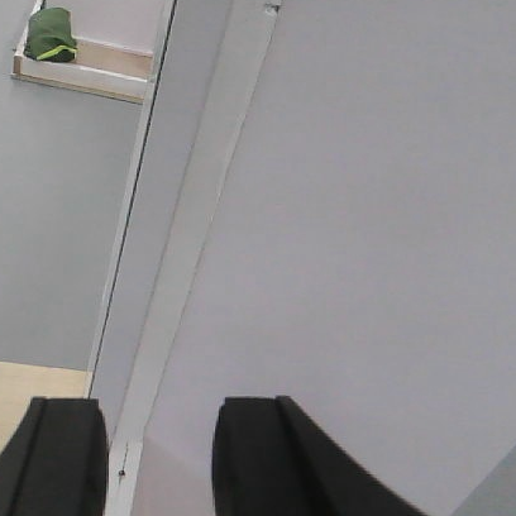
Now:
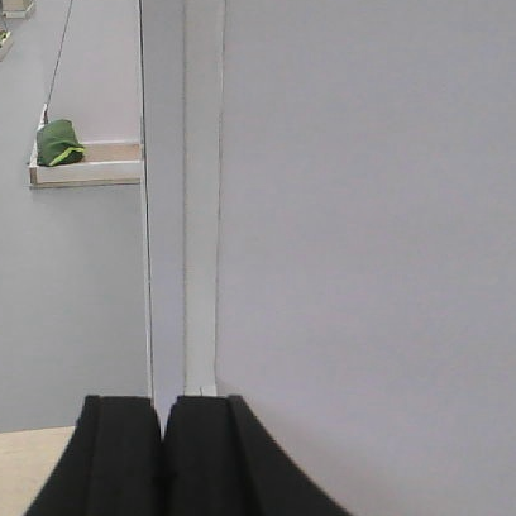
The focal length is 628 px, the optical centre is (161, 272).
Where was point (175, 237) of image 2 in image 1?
[133, 324]
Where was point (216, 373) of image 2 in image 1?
[146, 433]
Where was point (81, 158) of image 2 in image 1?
[72, 59]
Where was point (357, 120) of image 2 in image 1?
[342, 259]
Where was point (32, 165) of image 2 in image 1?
[18, 53]
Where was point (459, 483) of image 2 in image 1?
out of view
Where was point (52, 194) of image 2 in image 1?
[34, 90]
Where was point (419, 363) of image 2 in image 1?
hidden
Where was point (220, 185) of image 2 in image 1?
[191, 286]
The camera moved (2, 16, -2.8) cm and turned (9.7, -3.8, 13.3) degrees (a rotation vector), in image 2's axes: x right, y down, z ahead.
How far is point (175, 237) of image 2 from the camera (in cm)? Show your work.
In image 1: (133, 324)
Lens distortion: small
Without the rotation = (133, 324) rotated by (-9.7, 3.8, -13.3) degrees = (200, 433)
Shift in y = 433 − 237 = 196 px
Pixels from centre = 433 − 272 = 161 px
Depth = (focal length × move down − pixels from centre × move ahead) ÷ shift = (628 × 16 − 161 × (-2.8)) ÷ 196 = (10048 − (-450.8)) ÷ 196 = 10498.8 ÷ 196 = 53.6 cm
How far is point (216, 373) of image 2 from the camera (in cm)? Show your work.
In image 1: (146, 433)
Lens distortion: small
Without the rotation = (146, 433) rotated by (-9.7, 3.8, -13.3) degrees = (240, 546)
Shift in y = 546 − 373 = 173 px
Pixels from centre = 546 − 272 = 274 px
Depth = (focal length × move down − pixels from centre × move ahead) ÷ shift = (628 × 16 − 274 × (-2.8)) ÷ 173 = (10048 − (-767.2)) ÷ 173 = 10815.2 ÷ 173 = 62.5 cm
